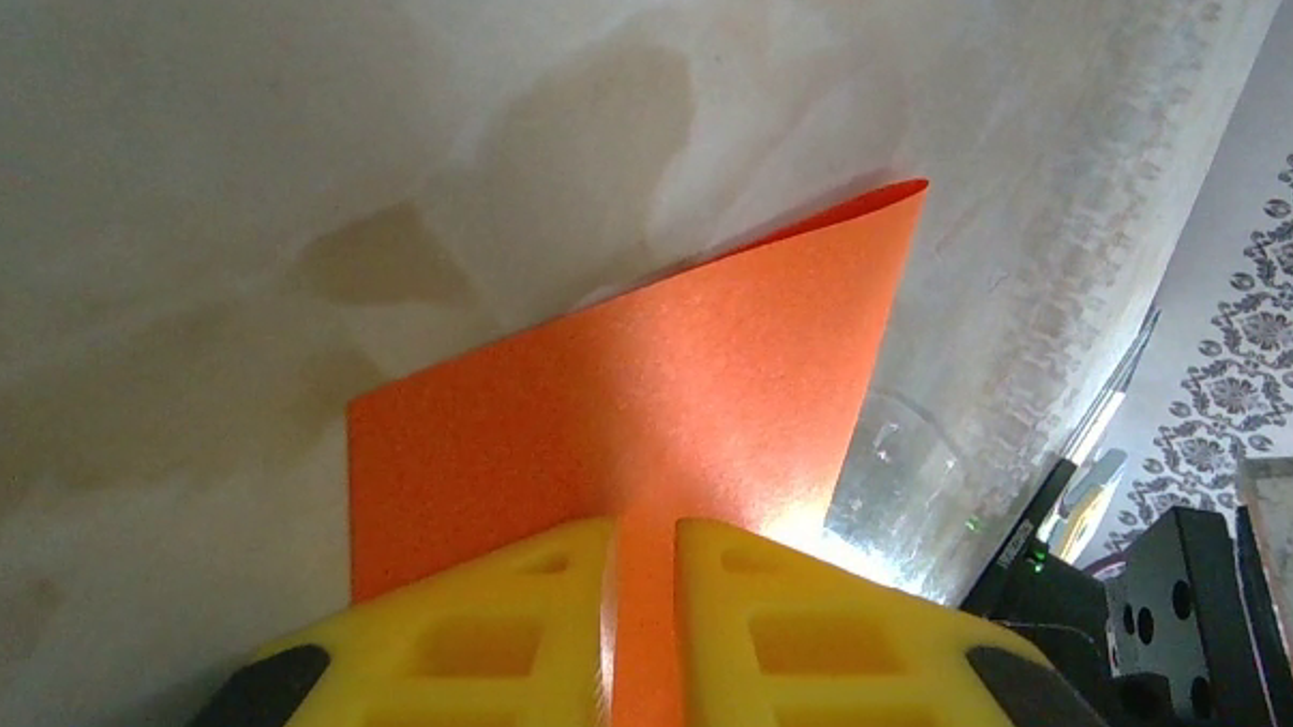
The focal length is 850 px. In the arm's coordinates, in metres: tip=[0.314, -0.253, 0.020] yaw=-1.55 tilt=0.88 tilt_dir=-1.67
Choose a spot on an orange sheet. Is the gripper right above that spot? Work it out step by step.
Orange sheet: at (702, 393)
Where the gripper would land: (609, 534)
Gap right in the picture ≈ 0.017 m
Gap up in the picture ≈ 0.011 m
Picture right, in the arm's axes = (cos(yaw), sin(yaw)) = (cos(-1.55), sin(-1.55)) = (0.021, -1.000)
Picture up, in the arm's axes = (-sin(yaw), cos(yaw)) = (1.000, 0.021)
Move = gap right × picture right + gap up × picture up = 0.017 × (0.021, -1.000) + 0.011 × (1.000, 0.021) = (0.011, -0.017) m
New position = tip + move = (0.314, -0.253) + (0.011, -0.017) = (0.325, -0.270) m
Length of the move = √(0.011² + (-0.017)²) = 0.02025 m
Lined up (within 0.02 m)? 0.02025 ≥ 0.02, so no
